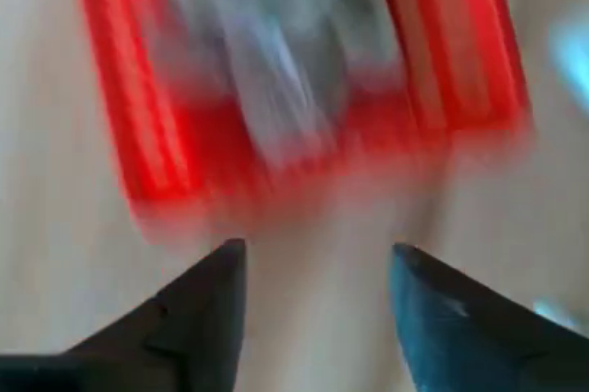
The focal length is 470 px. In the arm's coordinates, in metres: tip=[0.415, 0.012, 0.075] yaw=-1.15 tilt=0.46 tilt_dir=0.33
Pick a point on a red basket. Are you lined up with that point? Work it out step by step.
Red basket: pixel (454, 103)
Going straight down, the gripper lands at: (301, 256)
Gap right in the picture ≈ 0.046 m
Gap up in the picture ≈ 0.049 m
Picture right, in the arm's axes = (cos(yaw), sin(yaw)) = (cos(-1.15), sin(-1.15)) = (0.408, -0.913)
Picture up, in the arm's axes = (-sin(yaw), cos(yaw)) = (0.913, 0.408)
Move = gap right × picture right + gap up × picture up = 0.046 × (0.408, -0.913) + 0.049 × (0.913, 0.408) = (0.064, -0.022) m
Target = tip + move = (0.415, 0.012) + (0.064, -0.022) = (0.479, -0.010) m
Distance to move = √(0.064² + (-0.022)²) = 0.068 m
Lined up (within 0.02 m)? 0.068 ≥ 0.02, so no
